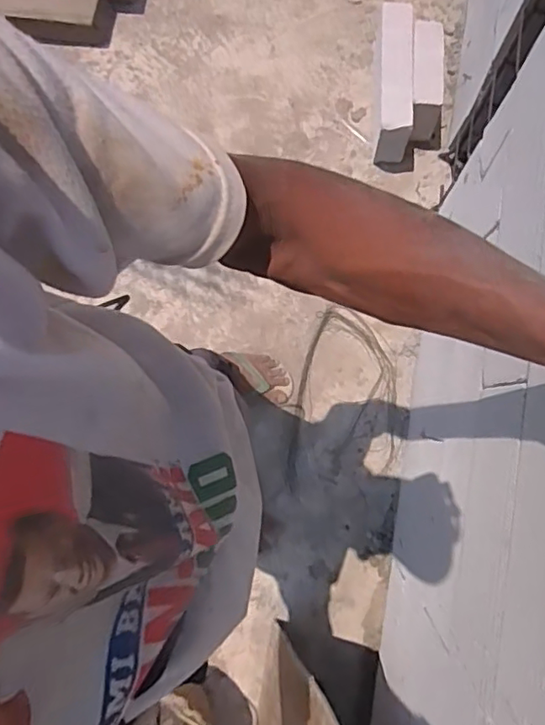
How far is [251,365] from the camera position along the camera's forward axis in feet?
4.485

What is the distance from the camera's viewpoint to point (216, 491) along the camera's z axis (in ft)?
1.426

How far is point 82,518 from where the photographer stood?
0.945 feet

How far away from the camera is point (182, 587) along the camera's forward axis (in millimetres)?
396

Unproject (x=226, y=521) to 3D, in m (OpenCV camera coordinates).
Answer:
(-0.028, 0.108, 0.429)

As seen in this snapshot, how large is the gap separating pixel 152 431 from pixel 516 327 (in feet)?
0.771

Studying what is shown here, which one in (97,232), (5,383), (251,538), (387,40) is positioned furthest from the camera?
(387,40)

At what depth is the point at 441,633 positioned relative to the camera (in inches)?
32.10

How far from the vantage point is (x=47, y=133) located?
0.670 ft

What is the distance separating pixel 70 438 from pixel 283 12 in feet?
4.862

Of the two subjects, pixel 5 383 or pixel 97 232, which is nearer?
pixel 5 383

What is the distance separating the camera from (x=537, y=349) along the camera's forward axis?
0.982 ft

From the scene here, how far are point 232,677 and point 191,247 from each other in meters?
1.285

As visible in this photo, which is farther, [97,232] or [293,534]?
[293,534]

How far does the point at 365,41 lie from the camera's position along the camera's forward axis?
4.616ft

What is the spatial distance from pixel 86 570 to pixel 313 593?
1207 mm

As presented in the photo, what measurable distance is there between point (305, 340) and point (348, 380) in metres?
0.139

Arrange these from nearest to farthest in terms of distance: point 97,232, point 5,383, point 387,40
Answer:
point 5,383
point 97,232
point 387,40

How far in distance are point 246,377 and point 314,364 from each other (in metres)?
0.164

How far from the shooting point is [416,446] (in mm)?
1335

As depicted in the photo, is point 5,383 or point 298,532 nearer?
point 5,383

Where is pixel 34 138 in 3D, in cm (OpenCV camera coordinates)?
(-8.0, -7.8, 20.4)

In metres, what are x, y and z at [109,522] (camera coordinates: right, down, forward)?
(-0.076, 0.075, 0.307)
